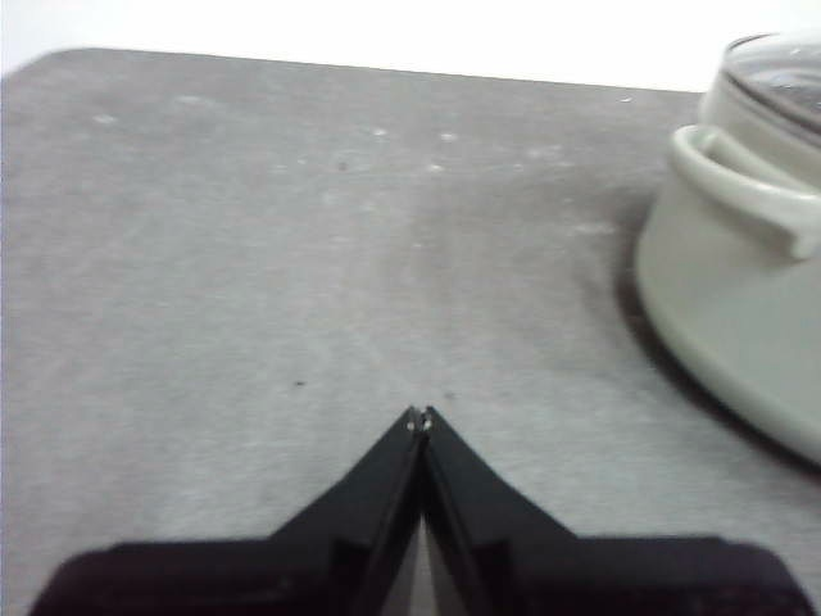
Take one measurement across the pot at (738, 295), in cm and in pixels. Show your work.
Real size ≈ 17.3 cm
Edge pixels: (726, 48), (726, 407)
Apparent size = 407 − 48 = 359 px
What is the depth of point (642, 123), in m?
0.61
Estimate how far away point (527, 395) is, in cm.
28.5
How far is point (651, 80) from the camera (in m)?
0.71
